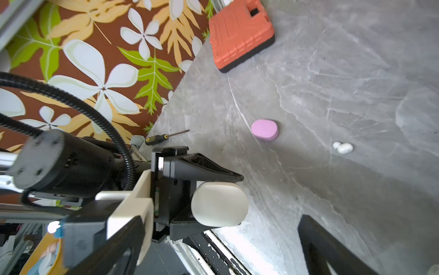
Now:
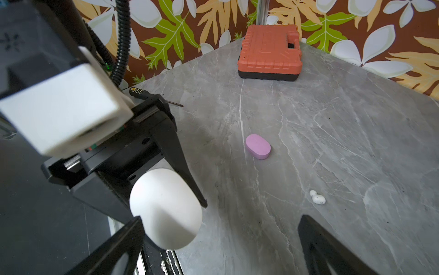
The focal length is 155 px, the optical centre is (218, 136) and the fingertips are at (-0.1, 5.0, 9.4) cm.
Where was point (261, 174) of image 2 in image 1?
[279, 153]
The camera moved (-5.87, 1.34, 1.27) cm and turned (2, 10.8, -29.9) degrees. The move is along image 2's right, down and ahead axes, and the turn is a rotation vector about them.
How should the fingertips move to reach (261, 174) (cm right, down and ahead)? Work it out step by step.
In image 1: (279, 153)
Lens distortion: small
With the camera's turn undone = (279, 153) rotated by (-2, -10.8, 29.9) degrees = (232, 177)
Shift in x = 232 - 261 = -29 px
Pixels from centre = 232 - 218 = 14 px
Depth = (focal length * move right - pixels from centre * move ahead) / shift = (155 * (-5.87) - 14 * 1.27) / (-29) = (-909.85 - 17.78) / (-29) = -927.63 / (-29) = 32.0 cm
Right of the camera: about 8.8 cm
Down from the camera: about 7.4 cm
From the fingertips = (right, down, depth) - fingertips = (8.8, 7.4, 32.0) - (-0.1, 5.0, 9.4) = (8.9, 2.4, 22.6) cm
Between the fingers? no
